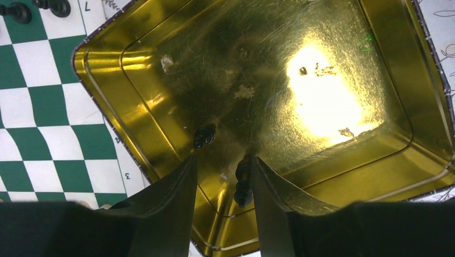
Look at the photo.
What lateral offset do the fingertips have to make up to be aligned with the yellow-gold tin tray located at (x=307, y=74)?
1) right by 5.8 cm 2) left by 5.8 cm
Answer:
1
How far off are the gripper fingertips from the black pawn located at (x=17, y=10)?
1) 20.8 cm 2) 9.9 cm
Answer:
1
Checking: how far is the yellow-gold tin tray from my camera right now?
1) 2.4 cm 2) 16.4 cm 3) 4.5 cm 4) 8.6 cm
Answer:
2
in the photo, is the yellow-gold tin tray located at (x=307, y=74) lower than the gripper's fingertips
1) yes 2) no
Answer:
2
